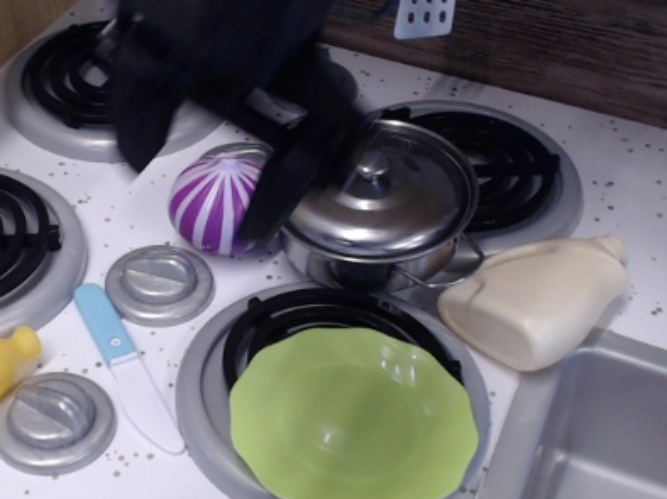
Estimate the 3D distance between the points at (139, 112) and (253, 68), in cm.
5.2
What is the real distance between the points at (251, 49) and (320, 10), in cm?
3.5
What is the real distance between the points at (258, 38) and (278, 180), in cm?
5.1
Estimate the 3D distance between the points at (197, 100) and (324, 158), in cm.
4.9
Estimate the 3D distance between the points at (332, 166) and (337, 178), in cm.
0.5
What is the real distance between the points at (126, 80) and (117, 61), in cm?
0.7
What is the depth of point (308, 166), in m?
0.338
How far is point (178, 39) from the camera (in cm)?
33.7
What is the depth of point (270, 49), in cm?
31.7
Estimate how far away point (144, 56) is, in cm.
35.1
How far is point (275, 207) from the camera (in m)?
0.356
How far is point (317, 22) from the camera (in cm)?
34.5
